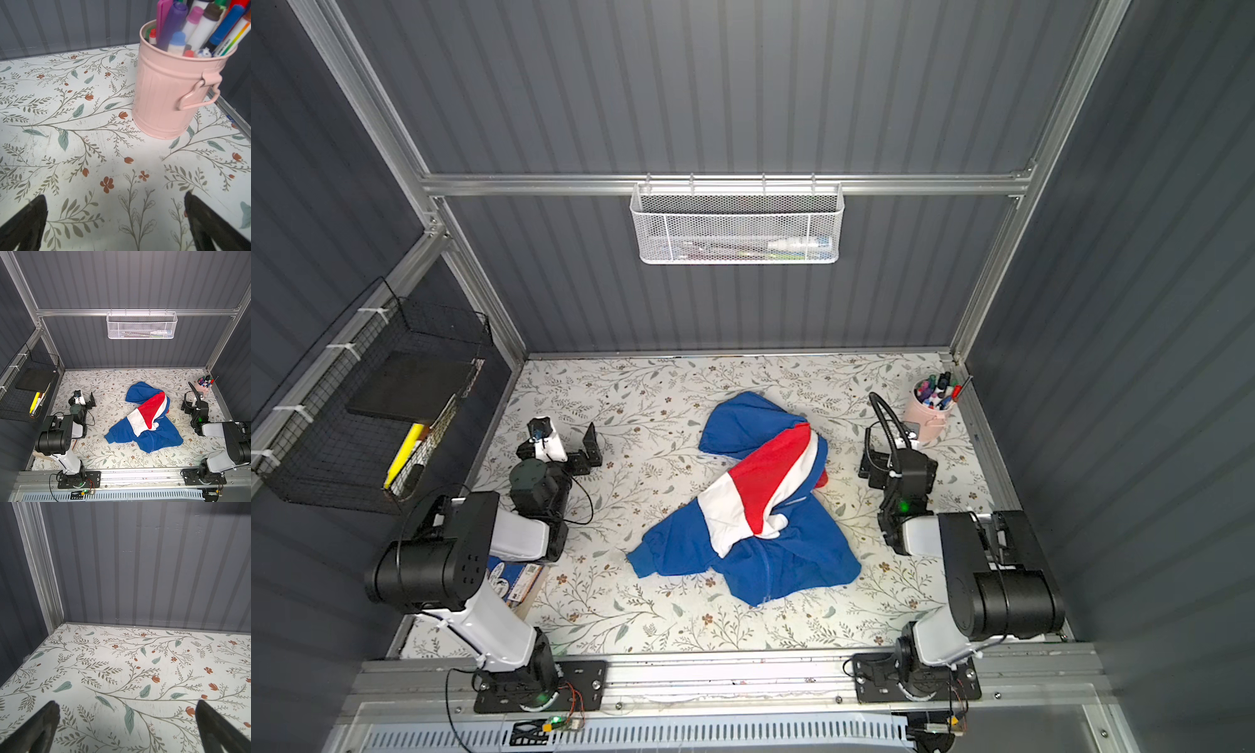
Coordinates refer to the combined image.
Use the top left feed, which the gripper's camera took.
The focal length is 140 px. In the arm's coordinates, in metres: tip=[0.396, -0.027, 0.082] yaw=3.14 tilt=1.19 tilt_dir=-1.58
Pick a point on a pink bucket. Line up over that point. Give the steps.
Pink bucket: pixel (169, 91)
Where the gripper would land: (119, 223)
Error right in the picture ≈ 0.053 m
Error up in the picture ≈ 0.099 m
Picture right, in the arm's axes = (cos(yaw), sin(yaw)) = (cos(3.14), sin(3.14)) = (-1.000, 0.002)
Picture up, in the arm's axes = (-sin(yaw), cos(yaw)) = (-0.002, -1.000)
Move = error right × picture right + error up × picture up = 0.053 × (-1.000, 0.002) + 0.099 × (-0.002, -1.000) = (-0.053, -0.099) m
Goal = tip + move = (0.396, -0.027) + (-0.053, -0.099) = (0.343, -0.126) m
Length of the move = √((-0.053)² + (-0.099)²) = 0.112 m
Lined up before the move (within 0.02 m)? 0.112 ≥ 0.02, so no
